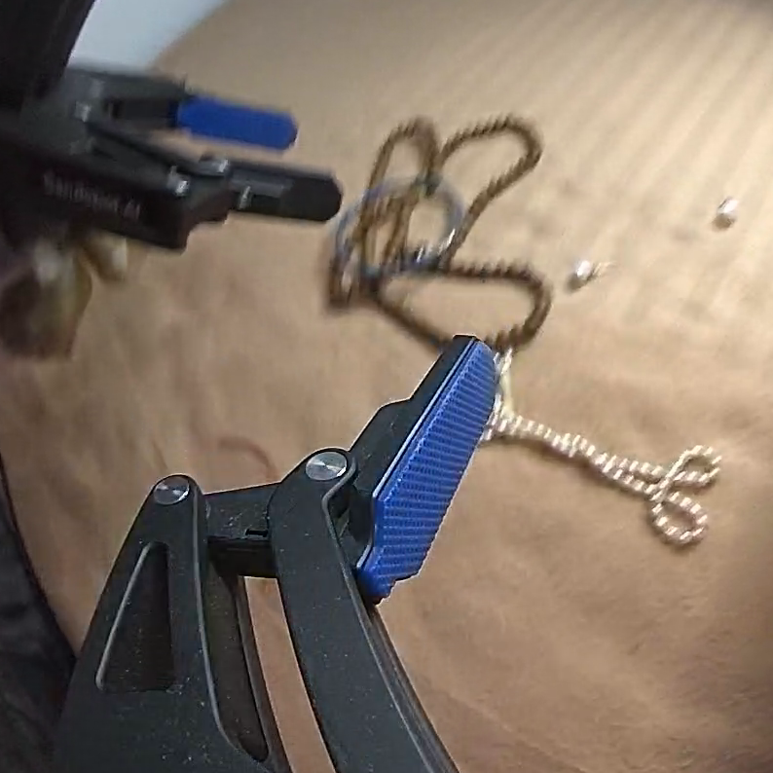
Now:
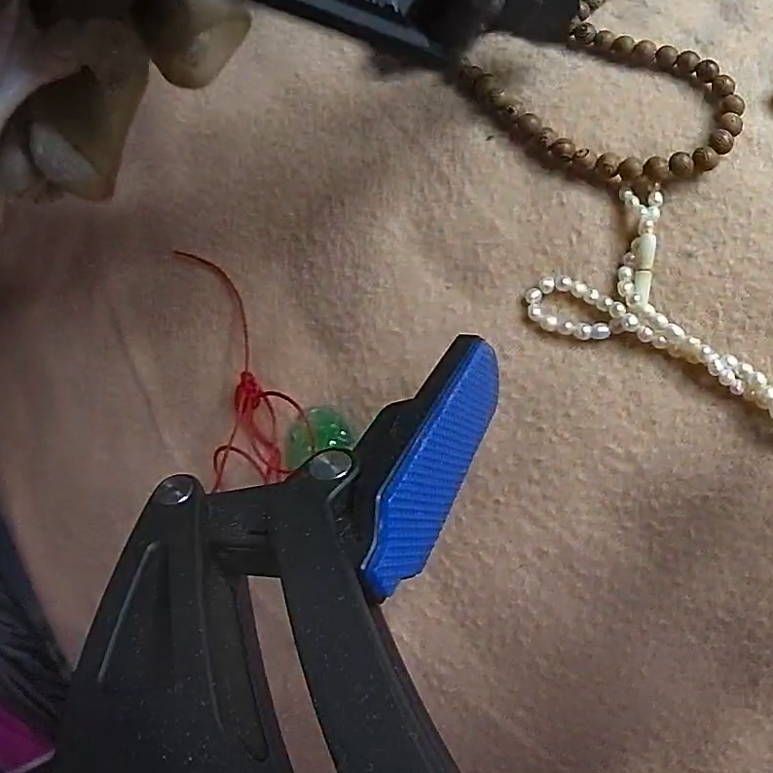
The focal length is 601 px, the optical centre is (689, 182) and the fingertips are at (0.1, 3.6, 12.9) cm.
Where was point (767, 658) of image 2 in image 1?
[639, 629]
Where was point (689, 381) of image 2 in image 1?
[544, 454]
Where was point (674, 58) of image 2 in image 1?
[507, 268]
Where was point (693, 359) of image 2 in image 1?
[544, 441]
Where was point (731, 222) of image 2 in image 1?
[554, 358]
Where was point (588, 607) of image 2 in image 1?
[511, 608]
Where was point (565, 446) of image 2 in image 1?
[478, 507]
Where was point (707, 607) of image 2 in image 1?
[586, 596]
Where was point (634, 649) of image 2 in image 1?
[546, 632]
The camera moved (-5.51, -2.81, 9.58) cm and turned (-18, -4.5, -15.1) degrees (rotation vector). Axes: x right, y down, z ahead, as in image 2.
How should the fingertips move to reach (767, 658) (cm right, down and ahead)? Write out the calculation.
Match in image 1: (639, 629)
Lens distortion: significant, but it mostly cancels in the depth
Corrected for the turn = (639, 629) rotated by (18, 4.5, 15.1) degrees = (616, 367)
Shift in y = 367 − 658 = -291 px
Pixels from centre = 367 − 182 = 185 px
Depth = (focal length × move down − pixels from centre × move ahead) / shift = (601 × (-2.81) − 185 × 9.58) / (-291) = (-1688.81 − 1772.3) / (-291) = -3461.11 / (-291) = 11.9 cm
Right of the camera ≈ 2.0 cm
Down from the camera ≈ 12.4 cm
From the fingertips = (right, down, depth) − fingertips = (2.0, 12.4, 11.9) − (0.1, 3.6, 12.9) = (1.9, 8.8, -1.0) cm
Would the fingertips close on that exact spot? no
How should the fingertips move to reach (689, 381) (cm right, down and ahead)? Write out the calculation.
Match in image 1: (544, 454)
Lens distortion: too large to triangulate
Depth ≈ 13.9 cm
Right of the camera ≈ 0.0 cm
Down from the camera ≈ 4.8 cm
From the fingertips = (right, down, depth) − fingertips = (0.0, 4.8, 13.9) − (0.1, 3.6, 12.9) = (-0.1, 1.2, 1.0) cm
Would the fingertips close on that exact spot? maybe
